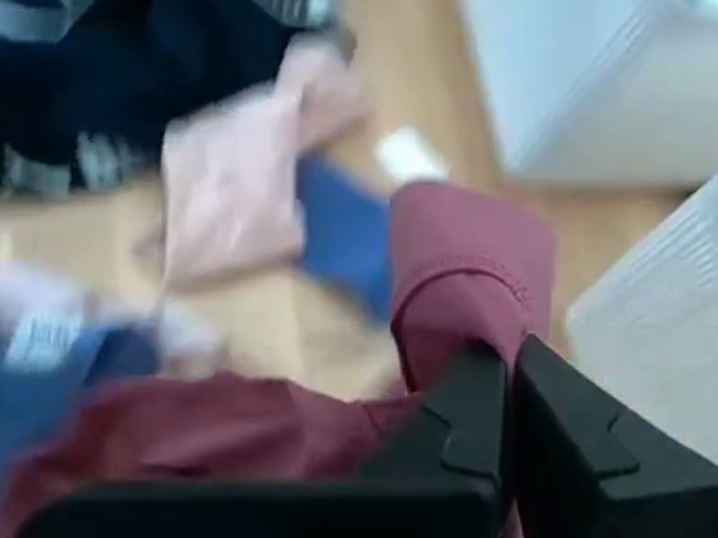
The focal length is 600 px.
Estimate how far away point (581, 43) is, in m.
0.347
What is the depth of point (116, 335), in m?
0.288
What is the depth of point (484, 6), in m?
0.476
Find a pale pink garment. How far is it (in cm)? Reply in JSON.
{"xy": [231, 231], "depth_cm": 36.5}
